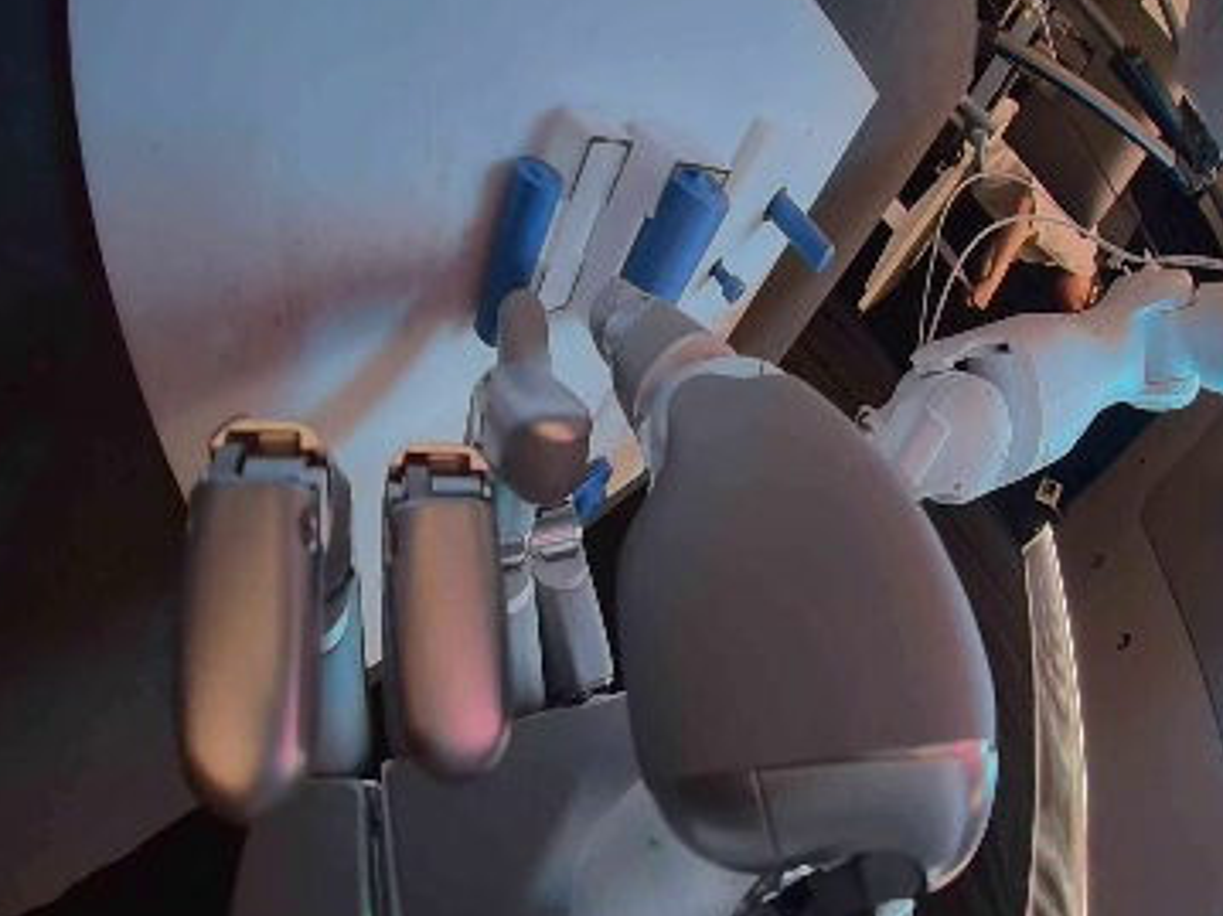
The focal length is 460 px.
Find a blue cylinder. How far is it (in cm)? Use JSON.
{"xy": [693, 206], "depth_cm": 14.1}
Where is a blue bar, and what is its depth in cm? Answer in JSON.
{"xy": [815, 250], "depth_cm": 22.8}
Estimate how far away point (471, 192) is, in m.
0.111
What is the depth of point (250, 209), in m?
0.071
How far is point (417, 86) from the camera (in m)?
0.082
